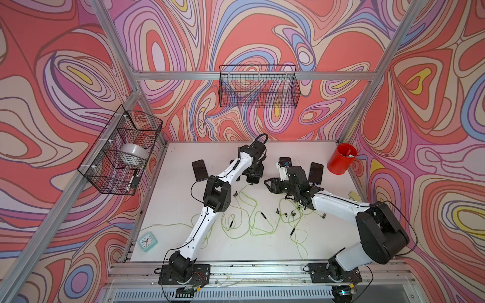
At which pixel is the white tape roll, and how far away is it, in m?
(129, 152), 0.743 m
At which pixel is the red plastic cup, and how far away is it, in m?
(344, 154), 1.029 m
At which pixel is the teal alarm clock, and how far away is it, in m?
(147, 241), 0.815 m
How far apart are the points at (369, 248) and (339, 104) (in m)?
0.829
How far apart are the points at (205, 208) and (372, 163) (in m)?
0.881
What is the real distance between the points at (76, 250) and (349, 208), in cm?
87.6
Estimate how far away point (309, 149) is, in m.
1.243
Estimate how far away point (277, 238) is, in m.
0.853
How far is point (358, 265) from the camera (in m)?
0.566
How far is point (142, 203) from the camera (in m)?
1.007
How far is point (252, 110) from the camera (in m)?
1.093
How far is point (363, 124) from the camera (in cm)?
104.1
